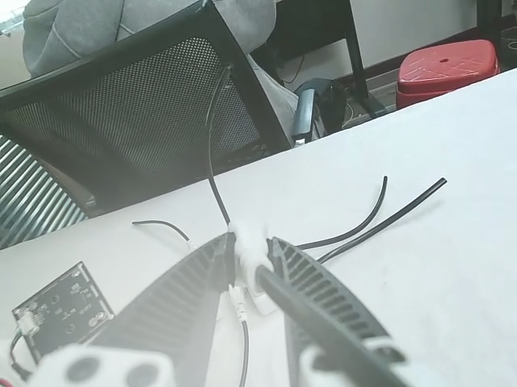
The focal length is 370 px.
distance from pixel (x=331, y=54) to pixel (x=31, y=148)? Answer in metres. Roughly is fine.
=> 1.29
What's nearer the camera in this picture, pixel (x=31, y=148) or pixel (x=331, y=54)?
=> pixel (x=31, y=148)
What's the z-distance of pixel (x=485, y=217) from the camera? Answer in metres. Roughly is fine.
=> 0.28
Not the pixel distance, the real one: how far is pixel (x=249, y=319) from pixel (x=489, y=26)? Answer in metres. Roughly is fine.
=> 1.58
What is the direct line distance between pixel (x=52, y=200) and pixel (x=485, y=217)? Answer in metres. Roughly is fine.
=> 1.04
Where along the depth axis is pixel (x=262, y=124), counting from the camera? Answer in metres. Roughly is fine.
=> 0.60
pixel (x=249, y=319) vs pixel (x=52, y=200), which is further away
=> pixel (x=52, y=200)
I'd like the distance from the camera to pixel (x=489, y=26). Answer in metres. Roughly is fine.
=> 1.38
